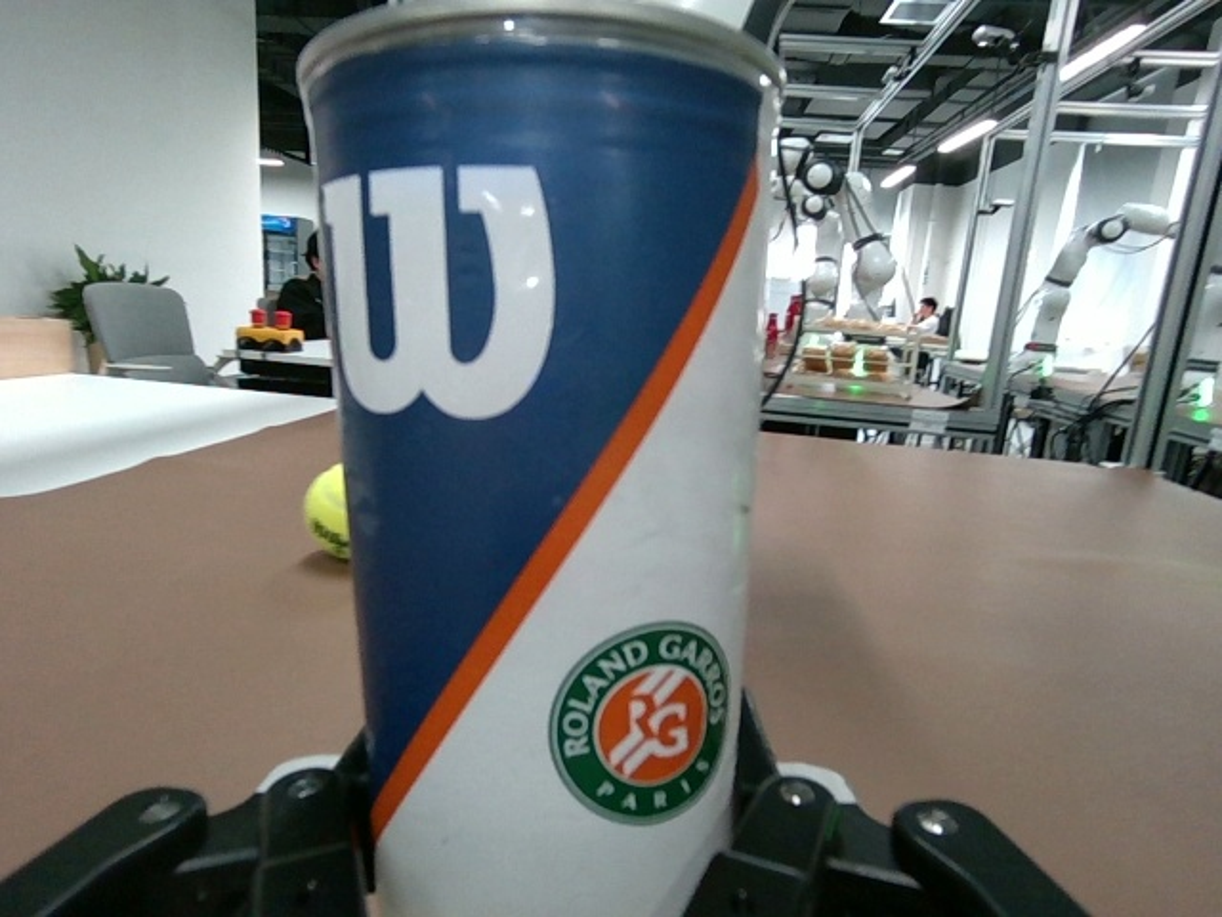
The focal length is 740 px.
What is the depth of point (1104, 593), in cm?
54.7
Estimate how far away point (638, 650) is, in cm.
10.1
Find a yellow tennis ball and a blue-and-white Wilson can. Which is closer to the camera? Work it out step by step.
Yellow tennis ball: at (325, 497), depth ≈ 46.0 cm
Blue-and-white Wilson can: at (541, 170), depth ≈ 8.5 cm
Comparison: 8.5 < 46.0
Closer to the camera: blue-and-white Wilson can
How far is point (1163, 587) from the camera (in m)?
0.572
